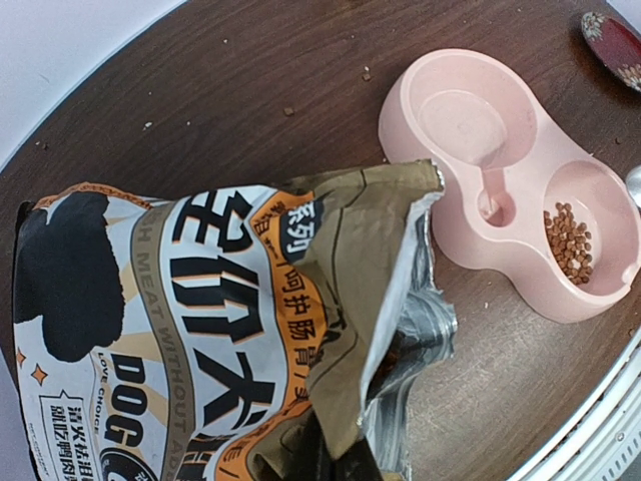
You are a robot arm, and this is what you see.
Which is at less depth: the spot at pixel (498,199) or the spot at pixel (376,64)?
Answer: spot at pixel (498,199)
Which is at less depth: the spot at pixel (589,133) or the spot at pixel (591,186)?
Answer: spot at pixel (591,186)
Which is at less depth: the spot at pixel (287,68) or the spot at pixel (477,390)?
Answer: spot at pixel (477,390)
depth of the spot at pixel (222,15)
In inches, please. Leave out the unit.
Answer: 14.0
